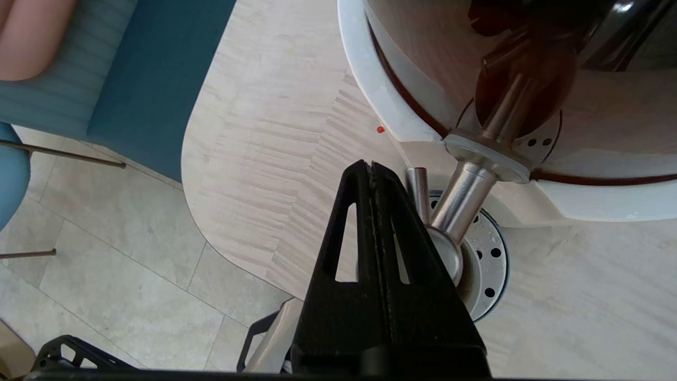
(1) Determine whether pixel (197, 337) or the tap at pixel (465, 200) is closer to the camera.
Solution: the tap at pixel (465, 200)
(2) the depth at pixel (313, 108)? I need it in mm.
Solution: 440 mm
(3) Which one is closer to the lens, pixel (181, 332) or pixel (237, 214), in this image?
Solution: pixel (237, 214)
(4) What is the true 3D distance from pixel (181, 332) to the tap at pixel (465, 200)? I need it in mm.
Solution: 1524 mm
